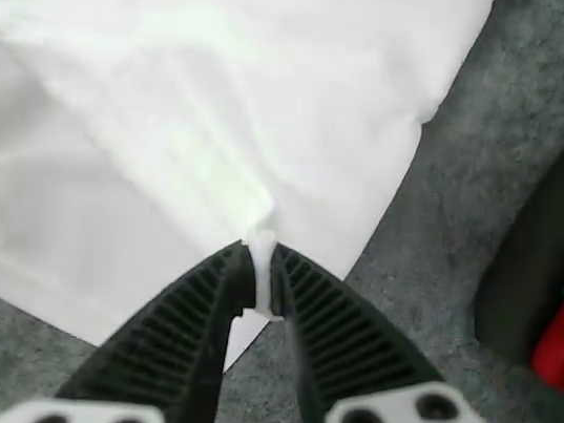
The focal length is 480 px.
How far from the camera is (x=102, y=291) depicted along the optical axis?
0.619ft

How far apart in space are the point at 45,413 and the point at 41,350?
135 millimetres

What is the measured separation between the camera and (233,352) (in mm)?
198

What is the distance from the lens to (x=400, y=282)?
194 mm

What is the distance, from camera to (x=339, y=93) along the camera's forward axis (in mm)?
168

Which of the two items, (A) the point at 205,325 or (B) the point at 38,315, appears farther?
(B) the point at 38,315

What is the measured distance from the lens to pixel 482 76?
0.173 metres

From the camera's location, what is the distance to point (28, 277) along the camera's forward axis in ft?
0.610

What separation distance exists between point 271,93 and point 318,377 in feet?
0.354

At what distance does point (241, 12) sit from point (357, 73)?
0.046 metres

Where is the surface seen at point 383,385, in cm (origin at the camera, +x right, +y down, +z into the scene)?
(1.8, 3.0, 8.3)

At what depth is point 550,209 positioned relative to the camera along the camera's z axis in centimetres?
17.5

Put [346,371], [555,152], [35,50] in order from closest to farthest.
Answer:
1. [346,371]
2. [35,50]
3. [555,152]

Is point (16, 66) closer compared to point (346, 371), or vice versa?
point (346, 371)

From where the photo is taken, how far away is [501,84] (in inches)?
6.86

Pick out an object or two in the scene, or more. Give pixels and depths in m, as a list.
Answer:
- white shirt [191,104]: 0.168 m

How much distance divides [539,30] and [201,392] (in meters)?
0.166

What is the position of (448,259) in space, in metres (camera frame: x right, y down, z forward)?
(0.067, 0.019, 0.192)
